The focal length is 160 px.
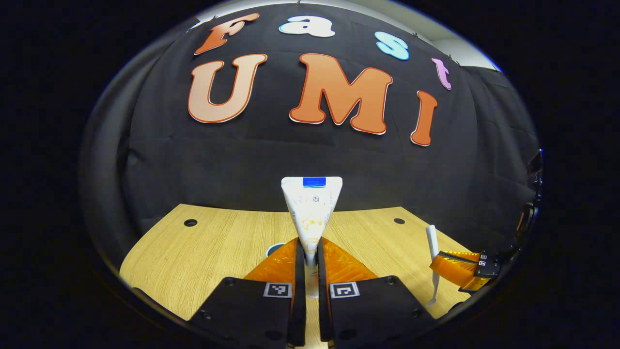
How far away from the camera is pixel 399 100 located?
0.508 meters

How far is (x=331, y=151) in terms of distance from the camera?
551 millimetres

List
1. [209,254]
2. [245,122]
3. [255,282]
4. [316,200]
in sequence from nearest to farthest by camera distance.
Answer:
[255,282] < [316,200] < [209,254] < [245,122]

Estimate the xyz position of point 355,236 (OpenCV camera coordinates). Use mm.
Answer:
(167, 246, 512)

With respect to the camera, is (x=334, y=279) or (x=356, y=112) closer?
(x=334, y=279)

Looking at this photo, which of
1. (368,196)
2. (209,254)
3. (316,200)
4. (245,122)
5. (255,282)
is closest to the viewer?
(255,282)

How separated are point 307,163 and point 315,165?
0.098 ft

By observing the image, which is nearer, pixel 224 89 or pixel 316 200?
pixel 316 200

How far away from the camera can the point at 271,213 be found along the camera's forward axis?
614 millimetres

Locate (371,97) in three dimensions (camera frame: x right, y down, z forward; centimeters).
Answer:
(23.3, -34.4, 47.8)

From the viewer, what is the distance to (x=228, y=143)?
482mm

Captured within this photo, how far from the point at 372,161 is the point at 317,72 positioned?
441 millimetres

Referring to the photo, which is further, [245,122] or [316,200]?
[245,122]

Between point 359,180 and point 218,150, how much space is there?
0.565 meters

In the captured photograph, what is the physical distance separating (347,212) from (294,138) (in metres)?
0.429

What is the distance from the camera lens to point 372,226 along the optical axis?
579 millimetres

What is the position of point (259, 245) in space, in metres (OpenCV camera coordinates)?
(-0.155, 0.241, 0.424)

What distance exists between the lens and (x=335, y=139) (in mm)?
534

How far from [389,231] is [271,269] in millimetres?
603

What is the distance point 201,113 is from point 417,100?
36.11 inches

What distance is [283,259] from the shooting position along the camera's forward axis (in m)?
0.103

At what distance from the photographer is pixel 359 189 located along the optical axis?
0.631 meters

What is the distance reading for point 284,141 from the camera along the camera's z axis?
51.1 cm
